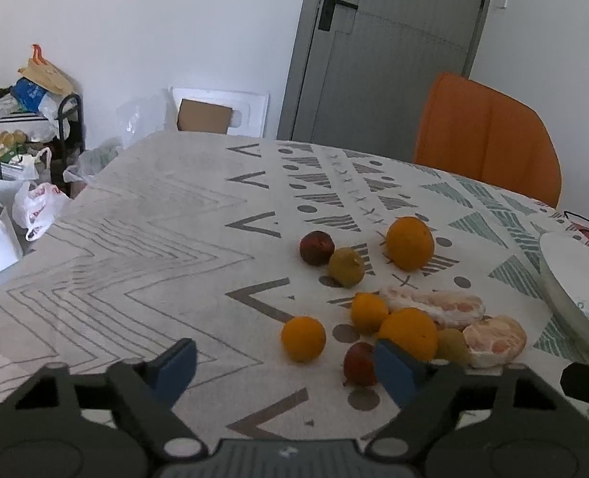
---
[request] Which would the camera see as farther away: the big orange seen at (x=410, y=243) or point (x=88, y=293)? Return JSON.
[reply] {"estimate": "big orange seen at (x=410, y=243)"}
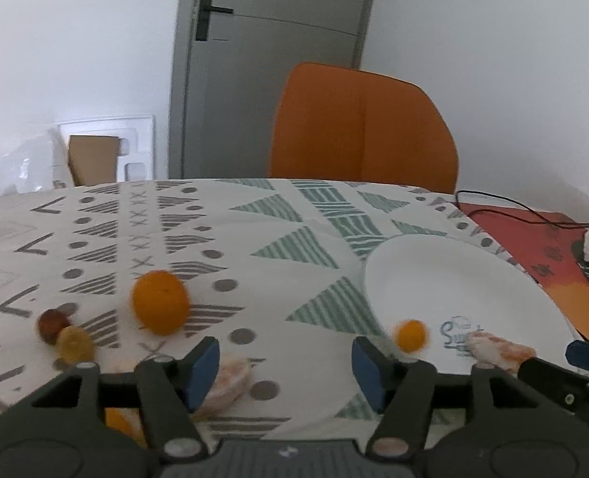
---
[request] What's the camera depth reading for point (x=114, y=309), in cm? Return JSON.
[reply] {"estimate_cm": 23.1}
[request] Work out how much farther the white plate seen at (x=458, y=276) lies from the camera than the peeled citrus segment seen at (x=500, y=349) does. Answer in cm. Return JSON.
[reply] {"estimate_cm": 8.8}
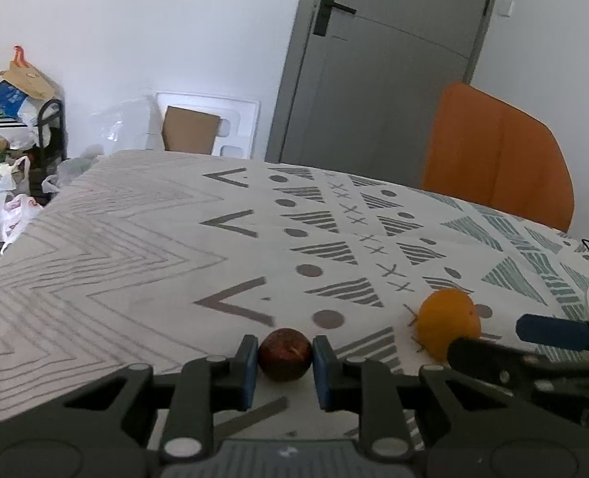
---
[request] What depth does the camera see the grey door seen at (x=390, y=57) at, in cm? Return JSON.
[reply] {"estimate_cm": 140.9}
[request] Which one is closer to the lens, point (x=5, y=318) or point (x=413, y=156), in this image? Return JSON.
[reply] {"estimate": "point (x=5, y=318)"}
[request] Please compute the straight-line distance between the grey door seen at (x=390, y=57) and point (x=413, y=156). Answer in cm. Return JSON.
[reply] {"estimate_cm": 51.2}
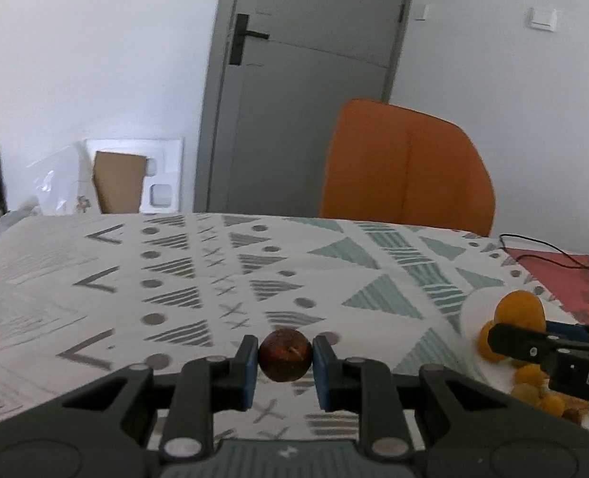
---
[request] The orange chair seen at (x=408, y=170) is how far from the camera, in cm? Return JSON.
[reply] {"estimate_cm": 78.4}
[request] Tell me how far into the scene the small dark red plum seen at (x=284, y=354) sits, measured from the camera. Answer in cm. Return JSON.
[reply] {"estimate_cm": 13.0}
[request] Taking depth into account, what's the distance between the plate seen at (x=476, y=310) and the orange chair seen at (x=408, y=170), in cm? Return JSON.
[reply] {"estimate_cm": 55.3}
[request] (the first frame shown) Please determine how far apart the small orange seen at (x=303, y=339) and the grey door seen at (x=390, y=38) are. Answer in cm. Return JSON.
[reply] {"estimate_cm": 166.2}
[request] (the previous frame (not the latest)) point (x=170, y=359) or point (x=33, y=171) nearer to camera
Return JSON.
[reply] {"estimate": "point (x=170, y=359)"}
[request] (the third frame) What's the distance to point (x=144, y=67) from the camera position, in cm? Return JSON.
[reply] {"estimate_cm": 132.2}
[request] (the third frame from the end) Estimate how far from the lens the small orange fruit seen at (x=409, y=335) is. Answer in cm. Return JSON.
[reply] {"estimate_cm": 22.0}
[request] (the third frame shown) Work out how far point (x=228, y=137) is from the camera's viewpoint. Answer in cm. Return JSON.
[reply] {"estimate_cm": 152.9}
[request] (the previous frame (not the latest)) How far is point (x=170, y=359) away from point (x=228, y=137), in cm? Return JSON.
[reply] {"estimate_cm": 148.5}
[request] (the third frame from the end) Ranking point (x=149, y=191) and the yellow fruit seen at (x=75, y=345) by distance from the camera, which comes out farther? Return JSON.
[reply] {"estimate": "point (x=149, y=191)"}
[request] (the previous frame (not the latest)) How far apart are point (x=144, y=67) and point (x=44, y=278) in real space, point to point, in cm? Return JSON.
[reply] {"estimate_cm": 147.3}
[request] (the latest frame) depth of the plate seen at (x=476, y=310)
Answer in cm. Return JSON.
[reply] {"estimate_cm": 28.7}
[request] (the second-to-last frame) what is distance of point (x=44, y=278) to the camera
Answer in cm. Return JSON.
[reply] {"estimate_cm": 17.7}
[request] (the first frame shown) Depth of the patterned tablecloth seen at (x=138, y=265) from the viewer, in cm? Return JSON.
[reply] {"estimate_cm": 22.4}
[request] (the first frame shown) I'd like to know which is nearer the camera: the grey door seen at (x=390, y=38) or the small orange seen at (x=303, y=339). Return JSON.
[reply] {"estimate": "small orange"}
